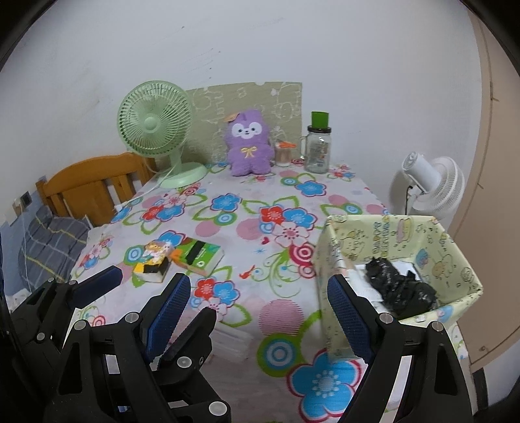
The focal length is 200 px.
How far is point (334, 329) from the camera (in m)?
0.171
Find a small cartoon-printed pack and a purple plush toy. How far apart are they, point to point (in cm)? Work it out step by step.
Small cartoon-printed pack: pixel (152, 256), depth ≈ 30.4 cm
Purple plush toy: pixel (248, 146), depth ≈ 56.1 cm
Difference across the image ≈ 32.0 cm
Depth difference = 56.1 - 30.4 = 25.7 cm
Distance = sqrt(difference across the image^2 + depth difference^2) = sqrt(32.0^2 + 25.7^2) = 41.0 cm
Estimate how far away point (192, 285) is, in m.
0.286
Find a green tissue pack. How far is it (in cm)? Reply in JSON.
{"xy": [198, 254], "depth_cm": 30.7}
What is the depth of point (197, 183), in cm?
58.0
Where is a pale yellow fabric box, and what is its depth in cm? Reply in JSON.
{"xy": [390, 237], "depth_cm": 24.6}
